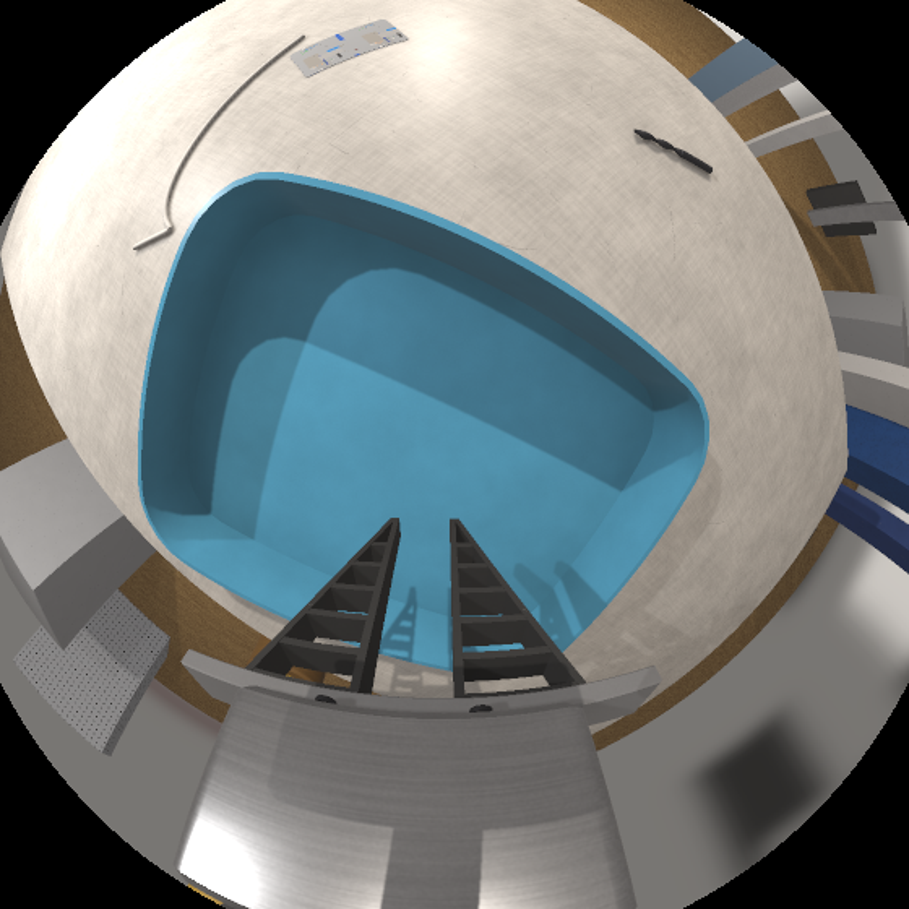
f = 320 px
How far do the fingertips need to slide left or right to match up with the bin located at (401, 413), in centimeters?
1.6 cm left
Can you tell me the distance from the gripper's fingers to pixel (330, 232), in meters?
0.173 m
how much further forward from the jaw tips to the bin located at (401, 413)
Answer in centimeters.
5.6 cm
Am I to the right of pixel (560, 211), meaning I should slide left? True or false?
false
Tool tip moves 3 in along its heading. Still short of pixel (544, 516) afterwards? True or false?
false
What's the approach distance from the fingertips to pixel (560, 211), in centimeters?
6.4 cm
